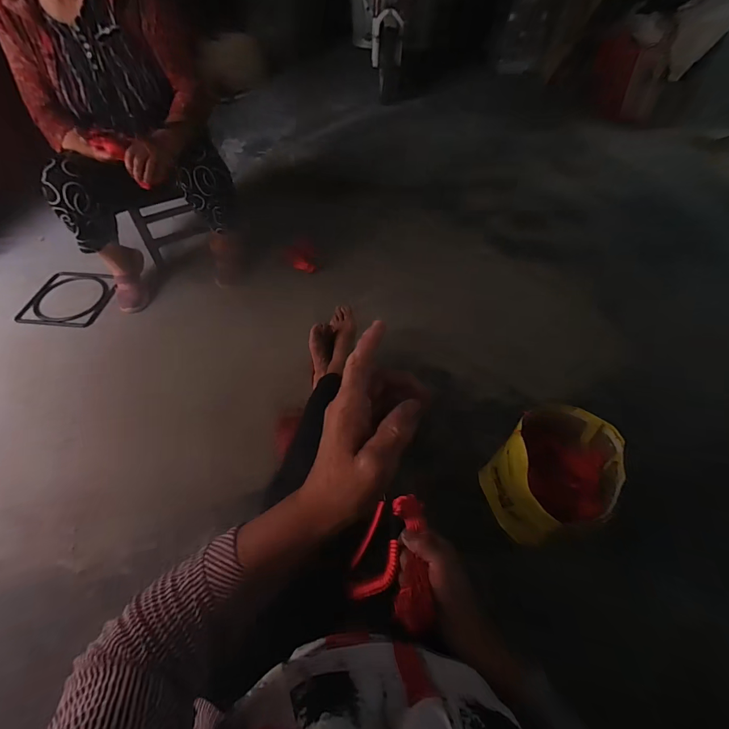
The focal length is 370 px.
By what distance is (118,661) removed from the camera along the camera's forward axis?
0.280 metres

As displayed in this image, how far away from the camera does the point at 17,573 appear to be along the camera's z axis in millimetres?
823

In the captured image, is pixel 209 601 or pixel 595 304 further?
pixel 595 304

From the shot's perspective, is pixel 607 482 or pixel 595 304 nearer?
pixel 607 482

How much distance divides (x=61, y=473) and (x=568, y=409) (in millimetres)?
1224

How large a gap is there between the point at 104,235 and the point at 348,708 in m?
1.249

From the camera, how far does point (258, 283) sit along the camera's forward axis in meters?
1.366

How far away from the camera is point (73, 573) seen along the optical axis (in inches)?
32.90

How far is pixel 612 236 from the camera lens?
3.599ft

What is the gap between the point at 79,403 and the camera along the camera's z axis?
3.425 feet

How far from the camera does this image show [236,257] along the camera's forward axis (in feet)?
4.545

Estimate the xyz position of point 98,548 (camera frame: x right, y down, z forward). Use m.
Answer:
(-0.604, 0.418, 0.848)

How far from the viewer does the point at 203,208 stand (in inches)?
42.94

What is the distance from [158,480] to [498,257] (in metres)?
1.318

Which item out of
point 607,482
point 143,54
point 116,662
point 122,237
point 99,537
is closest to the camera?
point 116,662

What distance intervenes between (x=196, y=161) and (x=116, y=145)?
0.624 ft

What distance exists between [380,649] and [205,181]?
3.673 ft

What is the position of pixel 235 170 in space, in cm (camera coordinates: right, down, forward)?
(-69.2, -103.9, 200.3)

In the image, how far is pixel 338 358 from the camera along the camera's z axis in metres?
1.014

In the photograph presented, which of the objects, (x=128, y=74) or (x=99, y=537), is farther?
(x=128, y=74)

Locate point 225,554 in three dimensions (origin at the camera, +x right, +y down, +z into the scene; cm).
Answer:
(-10.9, 14.9, 29.3)

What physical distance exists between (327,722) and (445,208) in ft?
5.369

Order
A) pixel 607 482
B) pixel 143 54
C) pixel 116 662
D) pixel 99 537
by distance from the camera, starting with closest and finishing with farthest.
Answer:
pixel 116 662, pixel 607 482, pixel 99 537, pixel 143 54
